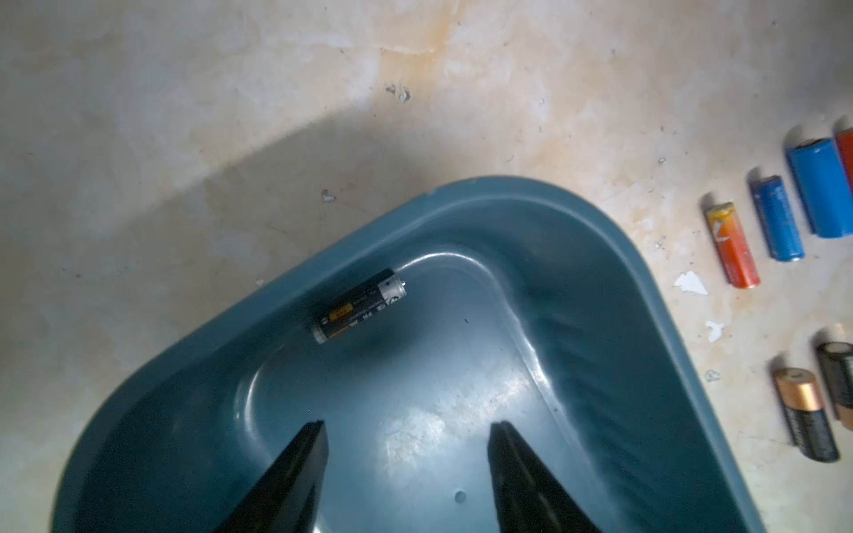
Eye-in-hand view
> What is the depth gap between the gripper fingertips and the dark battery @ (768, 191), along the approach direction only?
The remaining forward travel before the fingers are even with the dark battery @ (768, 191) is 9.4cm.
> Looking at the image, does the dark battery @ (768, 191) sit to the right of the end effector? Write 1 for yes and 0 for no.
1
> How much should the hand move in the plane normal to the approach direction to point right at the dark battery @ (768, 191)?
To center the dark battery @ (768, 191) on the tool axis, the gripper moves 18.6cm right and 5.1cm up.
